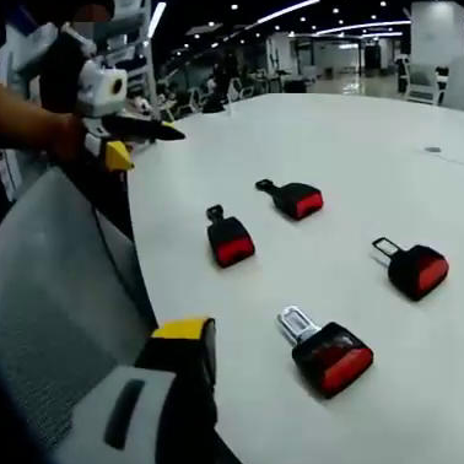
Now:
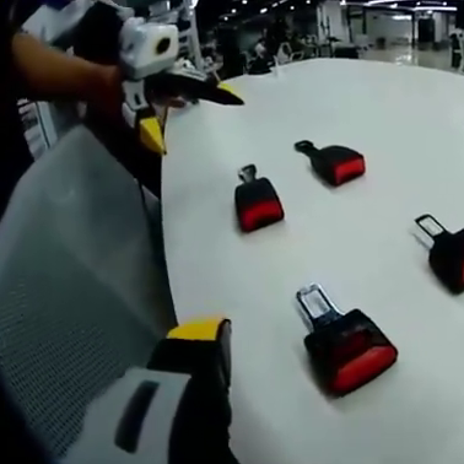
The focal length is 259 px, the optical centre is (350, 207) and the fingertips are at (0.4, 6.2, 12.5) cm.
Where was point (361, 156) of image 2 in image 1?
[318, 191]
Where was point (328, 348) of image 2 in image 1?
[312, 357]
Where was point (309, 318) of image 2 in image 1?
[292, 335]
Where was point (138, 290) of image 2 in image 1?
[115, 335]
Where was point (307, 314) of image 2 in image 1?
[289, 333]
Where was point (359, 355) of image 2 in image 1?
[340, 358]
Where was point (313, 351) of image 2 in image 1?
[300, 362]
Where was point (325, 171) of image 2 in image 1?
[287, 207]
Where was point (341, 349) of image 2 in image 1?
[324, 357]
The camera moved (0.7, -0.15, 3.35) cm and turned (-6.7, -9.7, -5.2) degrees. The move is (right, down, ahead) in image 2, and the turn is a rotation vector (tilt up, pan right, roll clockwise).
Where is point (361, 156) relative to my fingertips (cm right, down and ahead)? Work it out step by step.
Same point in image 1: (318, 191)
Lens distortion: small
Corrected for the turn = (318, 191) rotated by (6.7, 9.7, 5.2) degrees = (365, 160)
Disparity in x = 365 - 361 = 4 px, too small to triangulate
Depth ~ 32.6 cm
Right of the camera = (x - centre x) * depth / focal length = (361 - 350) * 32.6 / 259 = 1.4 cm
Down from the camera = (y - centre y) * depth / focal length = (156 - 207) * 32.6 / 259 = -6.4 cm
From the fingertips = (right, down, depth) - fingertips = (1.4, -6.4, 32.6) - (0.4, 6.2, 12.5) = (1.0, -12.6, 20.1) cm
Would the fingertips close on that exact spot? no
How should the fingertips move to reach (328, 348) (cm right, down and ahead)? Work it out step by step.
Same point in image 1: (312, 357)
Lens distortion: too large to triangulate
Depth ~ 14.0 cm
Right of the camera ~ -1.3 cm
Down from the camera ~ 8.5 cm
From the fingertips = (right, down, depth) - fingertips = (-1.3, 8.5, 14.0) - (0.4, 6.2, 12.5) = (-1.7, 2.3, 1.5) cm
Would the fingertips close on that exact spot? no
